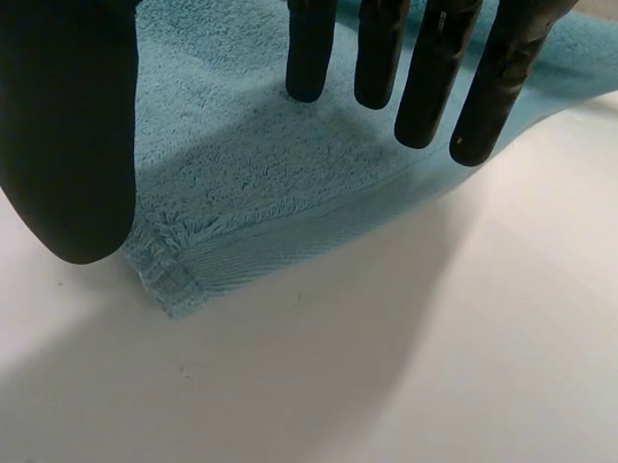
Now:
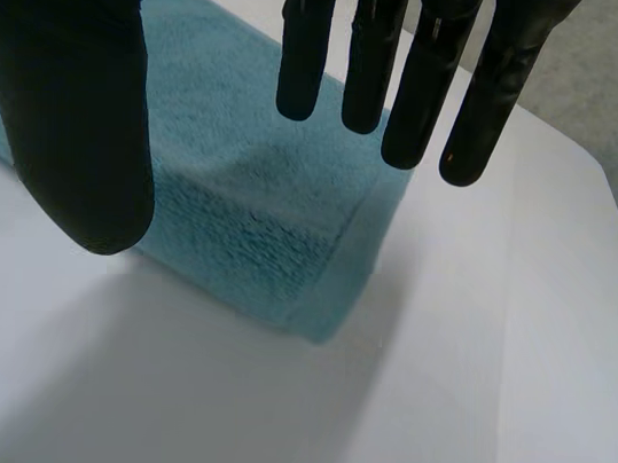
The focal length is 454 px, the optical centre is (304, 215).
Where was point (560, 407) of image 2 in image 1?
out of view
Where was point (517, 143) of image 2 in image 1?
out of view
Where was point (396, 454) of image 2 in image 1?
out of view
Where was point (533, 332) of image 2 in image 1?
out of view
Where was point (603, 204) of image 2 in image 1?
out of view
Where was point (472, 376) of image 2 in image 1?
out of view
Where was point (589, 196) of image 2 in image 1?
out of view
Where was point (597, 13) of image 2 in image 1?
out of view
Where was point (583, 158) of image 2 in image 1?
out of view
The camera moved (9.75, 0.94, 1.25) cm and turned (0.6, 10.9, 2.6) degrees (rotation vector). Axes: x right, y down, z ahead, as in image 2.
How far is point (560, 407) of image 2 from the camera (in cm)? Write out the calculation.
In image 1: out of view, so can't triangulate
Estimated depth ~ 20.7 cm
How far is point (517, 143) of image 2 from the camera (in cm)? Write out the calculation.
In image 1: out of view, so can't triangulate
Estimated depth ~ 46.7 cm
